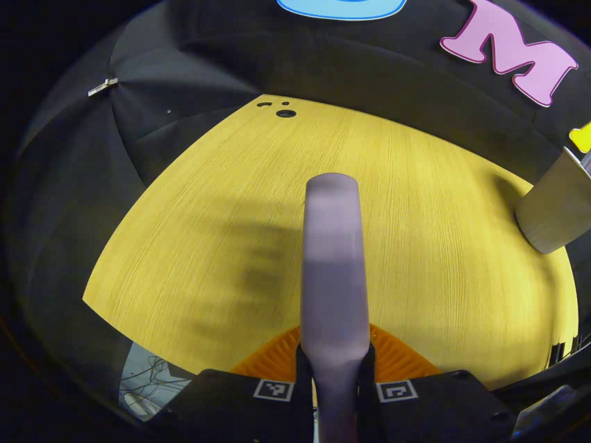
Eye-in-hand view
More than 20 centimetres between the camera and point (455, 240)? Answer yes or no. Yes.
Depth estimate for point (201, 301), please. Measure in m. 0.233 metres.
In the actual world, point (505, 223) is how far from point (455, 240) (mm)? 197 millimetres.
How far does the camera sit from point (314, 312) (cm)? 10.2 centimetres.
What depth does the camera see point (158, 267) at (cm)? 25.5 centimetres.
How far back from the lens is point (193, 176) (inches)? 14.3 inches.
